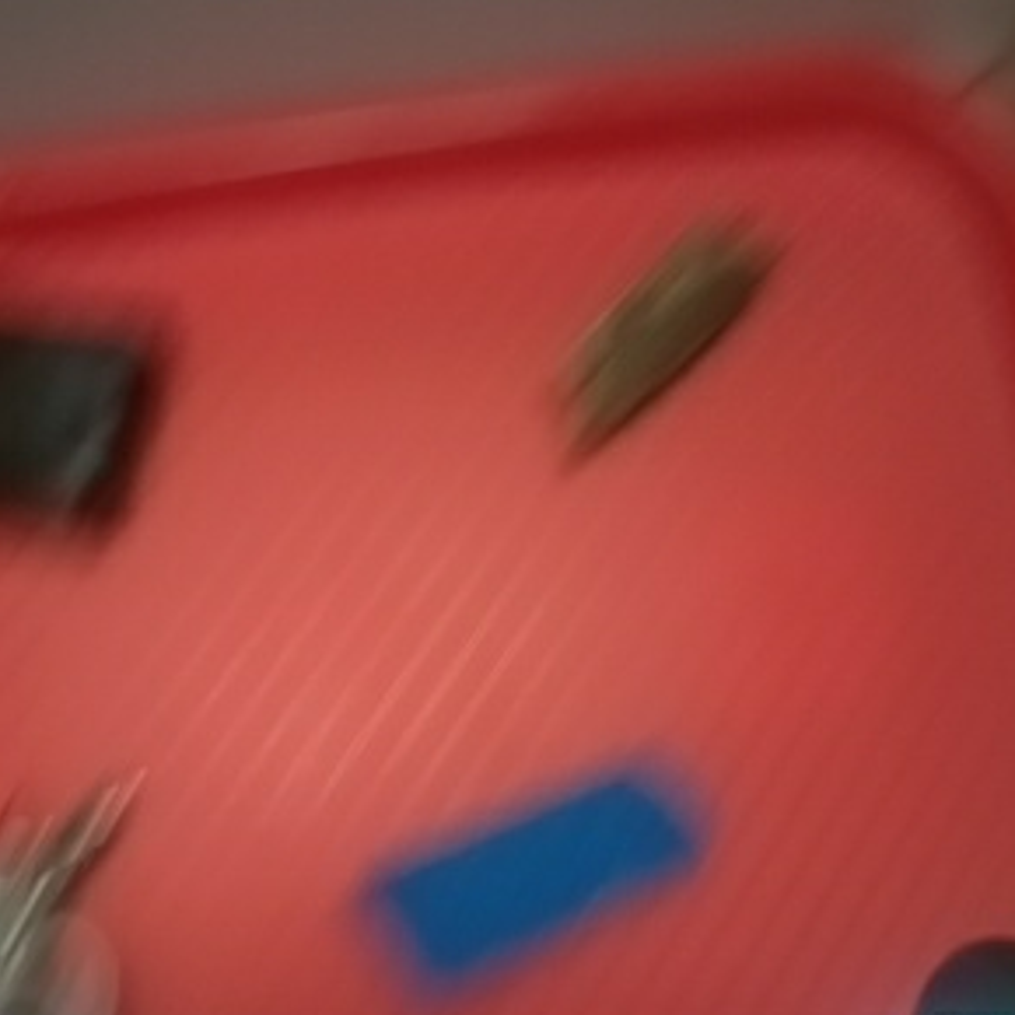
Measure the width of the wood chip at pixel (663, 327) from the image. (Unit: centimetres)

2.3cm

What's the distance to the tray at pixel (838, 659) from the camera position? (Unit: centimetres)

26.6cm

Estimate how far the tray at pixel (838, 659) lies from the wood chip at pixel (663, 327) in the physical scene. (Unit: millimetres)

88mm

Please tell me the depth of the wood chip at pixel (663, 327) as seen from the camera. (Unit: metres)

0.270m

